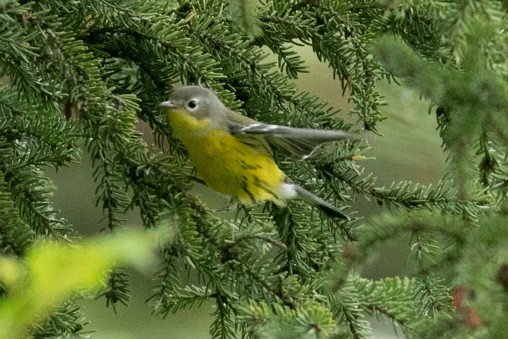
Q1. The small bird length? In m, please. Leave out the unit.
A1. 0.113

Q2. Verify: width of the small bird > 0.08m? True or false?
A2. false

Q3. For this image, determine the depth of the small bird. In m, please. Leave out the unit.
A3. 0.411

